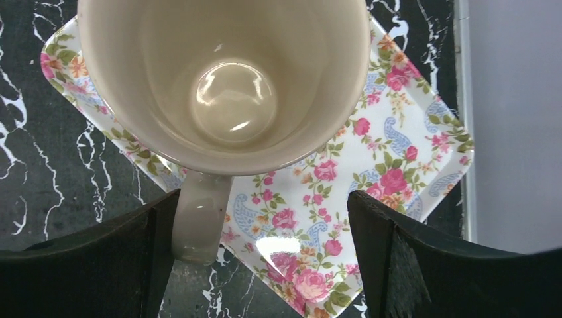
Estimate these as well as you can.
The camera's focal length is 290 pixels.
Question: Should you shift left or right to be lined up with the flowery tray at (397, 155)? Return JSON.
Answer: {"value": "right"}

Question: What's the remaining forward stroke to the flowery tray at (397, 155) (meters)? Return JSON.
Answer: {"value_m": 0.085}

